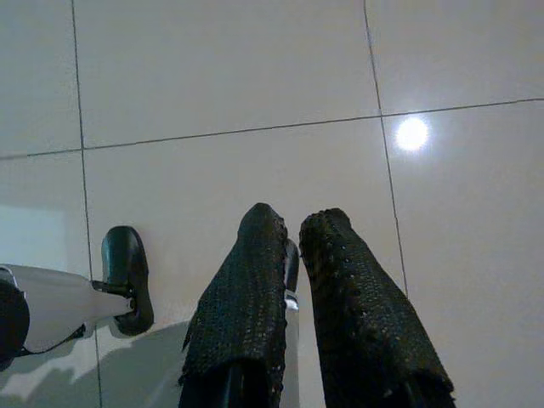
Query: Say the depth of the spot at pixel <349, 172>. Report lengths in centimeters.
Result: about 64.4 cm
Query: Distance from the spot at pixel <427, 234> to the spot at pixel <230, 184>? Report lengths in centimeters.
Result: about 38.0 cm
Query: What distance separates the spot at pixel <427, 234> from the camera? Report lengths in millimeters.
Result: about 636 mm
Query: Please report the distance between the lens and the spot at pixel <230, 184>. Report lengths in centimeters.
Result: about 63.4 cm
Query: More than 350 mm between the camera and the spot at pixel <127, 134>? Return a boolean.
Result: true
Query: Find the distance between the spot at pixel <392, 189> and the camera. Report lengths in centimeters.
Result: about 64.4 cm
